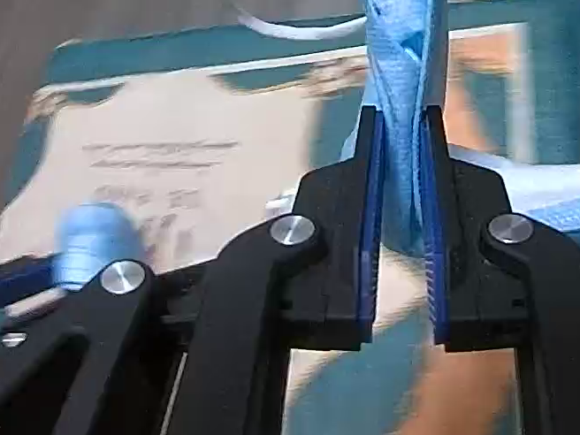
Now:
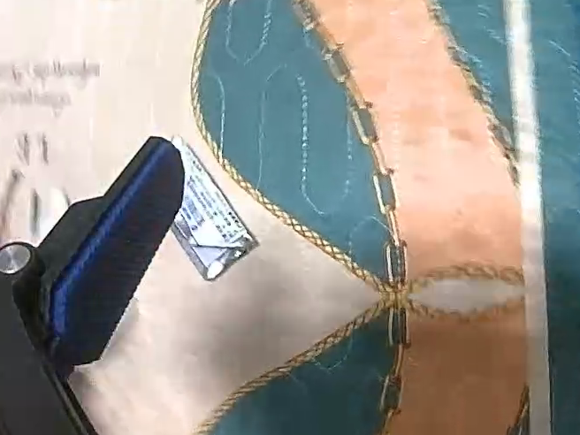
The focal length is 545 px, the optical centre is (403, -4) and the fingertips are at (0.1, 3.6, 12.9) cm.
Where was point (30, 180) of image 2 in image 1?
[180, 221]
